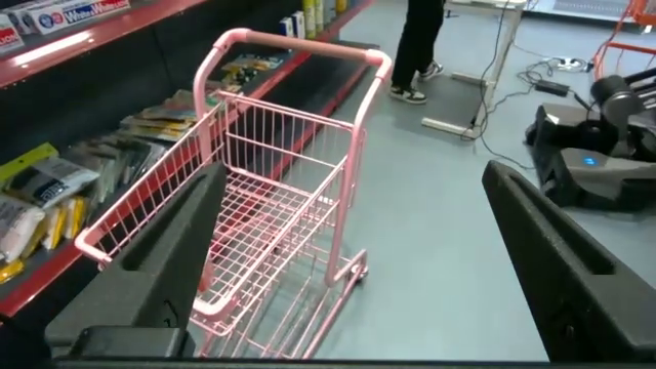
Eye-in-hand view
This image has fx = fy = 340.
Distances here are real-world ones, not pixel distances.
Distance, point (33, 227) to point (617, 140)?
212 cm.
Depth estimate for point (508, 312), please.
120 cm.
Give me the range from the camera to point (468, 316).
120 cm.
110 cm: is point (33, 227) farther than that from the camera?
No.
